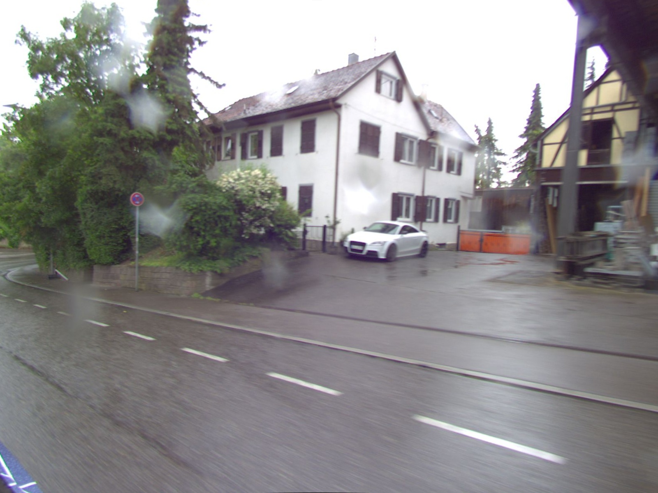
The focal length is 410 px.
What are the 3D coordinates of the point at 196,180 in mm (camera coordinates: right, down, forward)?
(-3733, -1802, 11494)

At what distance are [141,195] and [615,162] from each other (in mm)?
19459

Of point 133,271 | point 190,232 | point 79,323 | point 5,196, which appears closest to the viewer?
point 190,232

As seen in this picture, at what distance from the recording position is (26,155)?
1611 cm

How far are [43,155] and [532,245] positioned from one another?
2297 centimetres

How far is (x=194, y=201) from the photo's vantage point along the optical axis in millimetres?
11103

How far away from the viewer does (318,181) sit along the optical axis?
16.5 meters

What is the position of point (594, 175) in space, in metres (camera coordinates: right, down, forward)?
(12.06, -3.16, 18.97)

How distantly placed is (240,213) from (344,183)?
15.6ft

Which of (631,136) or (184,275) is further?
(631,136)

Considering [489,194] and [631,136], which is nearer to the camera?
[631,136]

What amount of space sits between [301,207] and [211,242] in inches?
249

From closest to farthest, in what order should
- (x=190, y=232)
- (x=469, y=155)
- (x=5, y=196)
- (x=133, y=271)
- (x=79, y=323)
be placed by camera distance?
(x=190, y=232) → (x=133, y=271) → (x=79, y=323) → (x=5, y=196) → (x=469, y=155)

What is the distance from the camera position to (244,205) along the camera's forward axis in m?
12.9

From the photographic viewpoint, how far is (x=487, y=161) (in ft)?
120

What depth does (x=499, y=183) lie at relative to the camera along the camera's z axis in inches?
1422

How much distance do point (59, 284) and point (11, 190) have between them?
17.9 ft

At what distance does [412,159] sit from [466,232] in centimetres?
607

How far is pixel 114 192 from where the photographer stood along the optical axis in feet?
53.2

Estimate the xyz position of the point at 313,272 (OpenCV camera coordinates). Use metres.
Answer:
(-0.46, 0.74, 11.95)

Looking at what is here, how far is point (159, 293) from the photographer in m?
12.3

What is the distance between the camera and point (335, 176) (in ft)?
51.6

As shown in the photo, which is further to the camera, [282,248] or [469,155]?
[469,155]
